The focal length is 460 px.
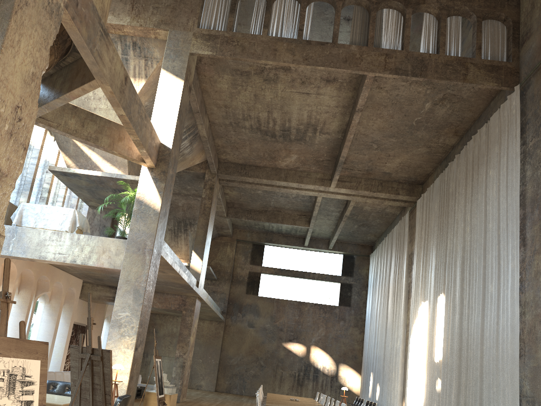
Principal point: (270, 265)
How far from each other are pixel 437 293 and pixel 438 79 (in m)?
6.48

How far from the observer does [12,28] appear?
3.58 meters

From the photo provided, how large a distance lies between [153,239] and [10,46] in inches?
268

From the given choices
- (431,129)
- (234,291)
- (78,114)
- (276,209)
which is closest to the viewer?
(78,114)

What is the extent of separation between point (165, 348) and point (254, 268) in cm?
683

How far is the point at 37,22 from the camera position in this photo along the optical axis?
3.89 m

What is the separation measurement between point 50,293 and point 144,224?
22.9ft

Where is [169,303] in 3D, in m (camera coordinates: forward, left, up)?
(17.30, 3.77, -1.41)

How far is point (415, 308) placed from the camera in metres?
16.6

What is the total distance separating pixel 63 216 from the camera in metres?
11.5

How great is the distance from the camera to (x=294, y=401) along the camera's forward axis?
13.3 m

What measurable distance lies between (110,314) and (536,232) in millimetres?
16732

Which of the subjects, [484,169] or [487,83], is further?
[484,169]

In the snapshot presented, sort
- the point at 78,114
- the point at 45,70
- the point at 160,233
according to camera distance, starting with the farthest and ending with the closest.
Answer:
the point at 160,233 → the point at 78,114 → the point at 45,70

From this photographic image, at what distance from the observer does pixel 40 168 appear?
48635 millimetres

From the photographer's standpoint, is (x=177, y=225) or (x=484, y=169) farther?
(x=177, y=225)

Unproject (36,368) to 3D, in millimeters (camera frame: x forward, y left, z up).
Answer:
(3450, 1741, -764)

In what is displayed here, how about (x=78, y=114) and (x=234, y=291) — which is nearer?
(x=78, y=114)

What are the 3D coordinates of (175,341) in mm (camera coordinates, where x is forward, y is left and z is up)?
(26055, 5352, -4259)

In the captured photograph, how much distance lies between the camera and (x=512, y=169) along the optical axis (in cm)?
1059

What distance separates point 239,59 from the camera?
11.3 meters

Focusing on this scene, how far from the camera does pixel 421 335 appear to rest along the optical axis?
1564cm

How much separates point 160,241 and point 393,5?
8.35 metres
